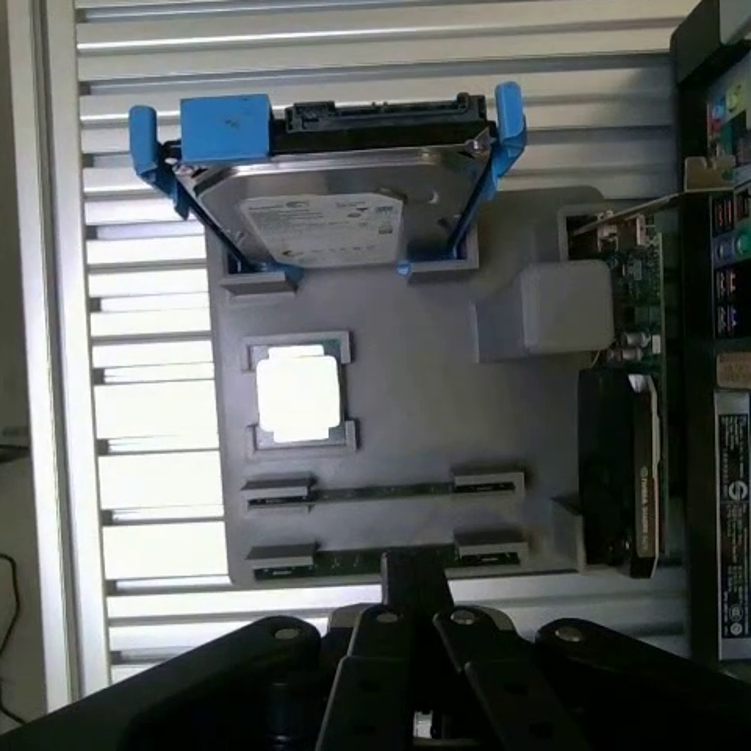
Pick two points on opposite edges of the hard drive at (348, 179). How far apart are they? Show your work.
True size ≈ 11.3 cm
Edge pixels: (159, 189), (505, 172)
Apparent size = √((505 - 159)² + (189 - 172)²) = 346 px
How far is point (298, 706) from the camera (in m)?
0.096
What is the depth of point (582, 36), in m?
0.338
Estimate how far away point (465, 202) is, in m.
0.230
